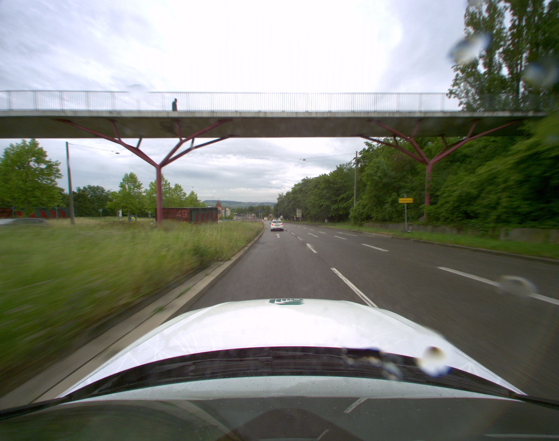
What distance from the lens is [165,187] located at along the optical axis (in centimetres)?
6090

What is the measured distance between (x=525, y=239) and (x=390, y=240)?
587 centimetres

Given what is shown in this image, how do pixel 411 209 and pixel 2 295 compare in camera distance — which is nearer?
pixel 2 295

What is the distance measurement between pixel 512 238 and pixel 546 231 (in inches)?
50.2

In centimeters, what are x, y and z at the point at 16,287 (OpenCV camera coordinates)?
(-291, 73, 228)

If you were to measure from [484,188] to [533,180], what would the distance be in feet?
12.5

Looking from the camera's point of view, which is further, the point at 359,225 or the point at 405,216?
the point at 359,225

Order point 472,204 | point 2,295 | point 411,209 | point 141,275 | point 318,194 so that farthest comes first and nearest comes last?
point 318,194 → point 411,209 → point 472,204 → point 141,275 → point 2,295

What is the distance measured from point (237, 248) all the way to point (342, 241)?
7.64 metres

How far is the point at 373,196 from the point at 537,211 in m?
12.3

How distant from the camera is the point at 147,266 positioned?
3833 mm

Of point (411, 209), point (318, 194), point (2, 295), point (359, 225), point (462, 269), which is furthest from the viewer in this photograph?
point (318, 194)

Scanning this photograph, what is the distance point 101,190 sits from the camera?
77.3 metres

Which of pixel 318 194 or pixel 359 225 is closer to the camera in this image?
pixel 359 225

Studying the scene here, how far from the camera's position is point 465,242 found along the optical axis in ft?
31.8

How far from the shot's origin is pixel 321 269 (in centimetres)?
638

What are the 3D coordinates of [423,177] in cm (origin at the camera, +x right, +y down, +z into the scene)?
(1168, -345, 1742)

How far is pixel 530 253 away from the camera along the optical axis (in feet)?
23.4

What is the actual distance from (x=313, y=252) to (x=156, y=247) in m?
6.34

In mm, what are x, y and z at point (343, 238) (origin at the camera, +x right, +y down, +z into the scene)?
(4652, 1461, 16126)

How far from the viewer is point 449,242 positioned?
10517 mm

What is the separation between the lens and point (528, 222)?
8874 mm

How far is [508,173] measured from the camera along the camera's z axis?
8.66m
